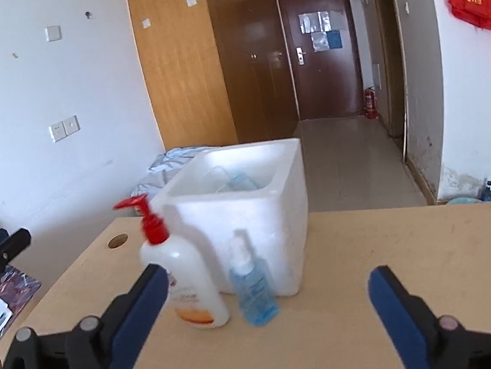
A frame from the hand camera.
[request] open gripper how much for the small blue spray bottle at (248, 275)?
a) 0.020 m b) 0.010 m c) 0.041 m d) 0.085 m
[reply] c) 0.041 m
[request] how far is it the small blue spray bottle at (248, 275) to the pump soap bottle at (195, 300)
a) 0.073 m b) 0.147 m
[reply] a) 0.073 m
[request] If I'm looking through this camera, how far away is the white foam box?
a) 0.158 m b) 0.278 m
[reply] b) 0.278 m
[request] Give me the range from the camera to the small blue spray bottle at (248, 275).
a) 0.110 m b) 0.177 m c) 0.284 m
[reply] c) 0.284 m
